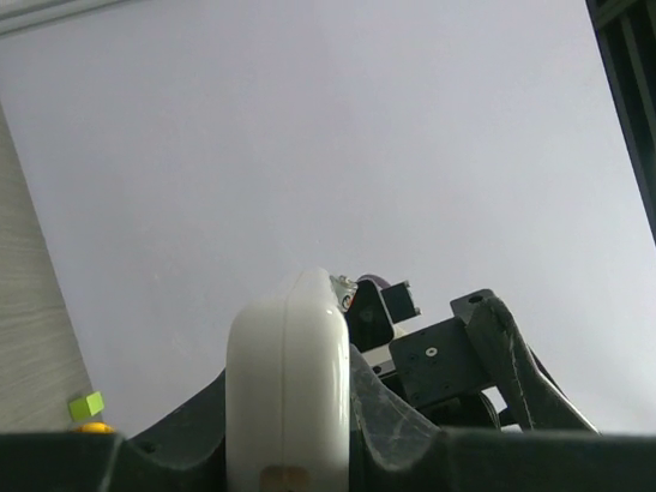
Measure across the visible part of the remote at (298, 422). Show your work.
True size ≈ 1.7 cm
Edges: (226, 422), (349, 422)
Size in the image = 349 - 226 = 123 px
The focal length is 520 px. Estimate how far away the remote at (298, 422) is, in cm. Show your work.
Depth = focal length · true size / size in the image = 520 · 1.7 / 123 = 7.2 cm
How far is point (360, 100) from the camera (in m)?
0.797
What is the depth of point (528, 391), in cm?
18.4
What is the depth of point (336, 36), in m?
0.793
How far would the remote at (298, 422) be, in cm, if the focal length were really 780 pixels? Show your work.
Depth = focal length · true size / size in the image = 780 · 1.7 / 123 = 10.8 cm
